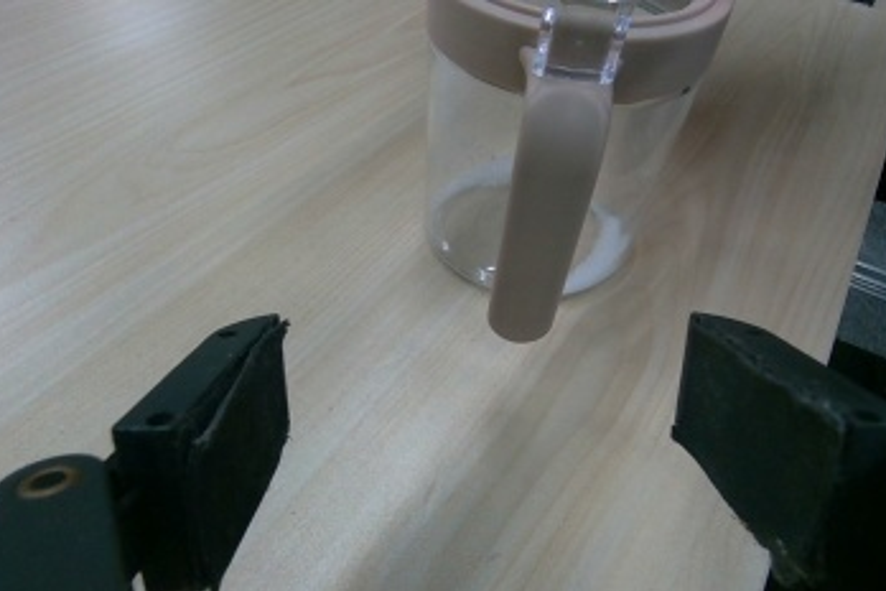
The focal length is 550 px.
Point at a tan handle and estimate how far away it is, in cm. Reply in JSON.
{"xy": [566, 105], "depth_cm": 11.2}
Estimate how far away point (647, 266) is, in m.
0.208
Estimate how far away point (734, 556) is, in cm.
14.1
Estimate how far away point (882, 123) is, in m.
0.283
